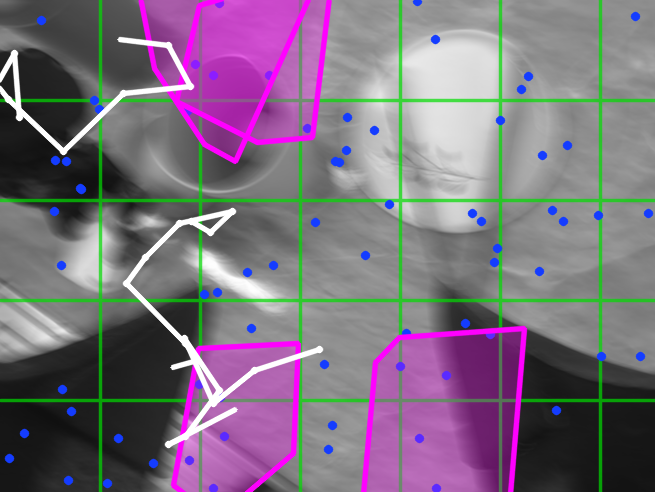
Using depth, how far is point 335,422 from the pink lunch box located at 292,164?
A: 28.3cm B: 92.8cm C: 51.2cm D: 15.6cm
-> A
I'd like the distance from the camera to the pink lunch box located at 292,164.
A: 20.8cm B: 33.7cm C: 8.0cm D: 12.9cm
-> B
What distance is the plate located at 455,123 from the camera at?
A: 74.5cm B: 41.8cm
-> B
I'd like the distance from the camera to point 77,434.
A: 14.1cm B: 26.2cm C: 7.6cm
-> C
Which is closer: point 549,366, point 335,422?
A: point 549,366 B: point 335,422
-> A
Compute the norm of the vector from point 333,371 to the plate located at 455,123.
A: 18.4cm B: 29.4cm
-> B
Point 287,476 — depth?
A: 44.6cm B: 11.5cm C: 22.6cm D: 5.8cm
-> A
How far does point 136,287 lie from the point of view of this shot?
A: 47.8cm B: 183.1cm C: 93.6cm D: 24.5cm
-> A
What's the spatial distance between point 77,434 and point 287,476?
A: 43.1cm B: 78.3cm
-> A
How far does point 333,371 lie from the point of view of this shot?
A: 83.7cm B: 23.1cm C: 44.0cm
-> C
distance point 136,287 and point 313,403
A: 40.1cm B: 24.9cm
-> B
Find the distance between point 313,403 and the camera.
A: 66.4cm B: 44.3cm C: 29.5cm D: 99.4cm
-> B
